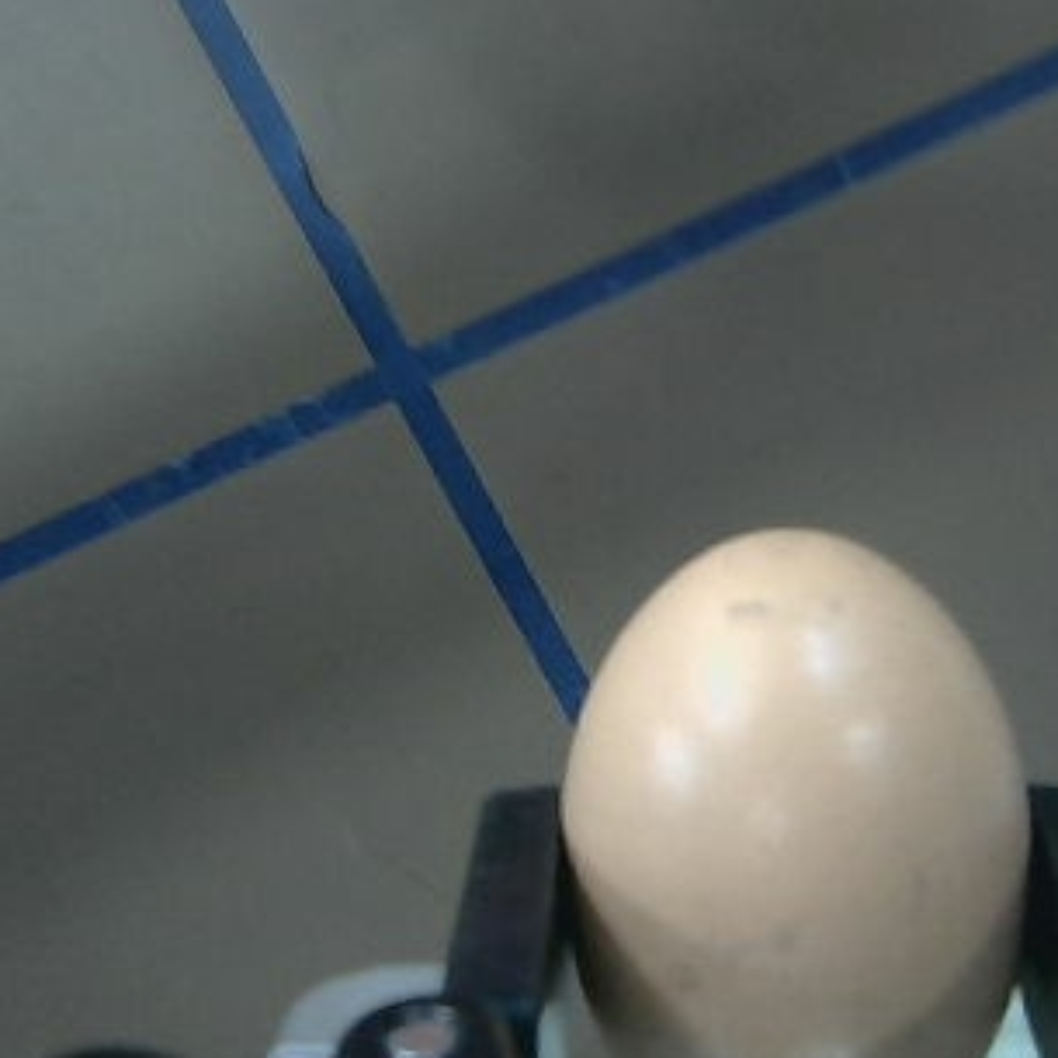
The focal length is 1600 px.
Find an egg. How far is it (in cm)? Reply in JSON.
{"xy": [789, 778], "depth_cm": 13.1}
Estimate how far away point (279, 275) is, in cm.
39.3
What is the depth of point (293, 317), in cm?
39.6
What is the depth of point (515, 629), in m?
0.415
